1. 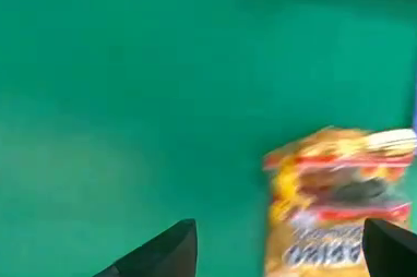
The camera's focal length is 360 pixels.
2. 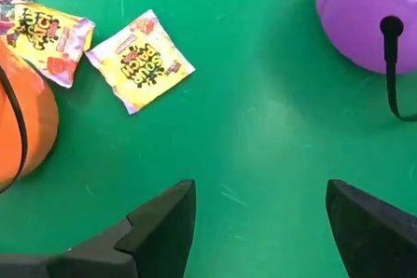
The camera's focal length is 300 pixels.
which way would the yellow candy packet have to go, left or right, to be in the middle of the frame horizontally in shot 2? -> right
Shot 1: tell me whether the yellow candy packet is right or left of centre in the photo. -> right
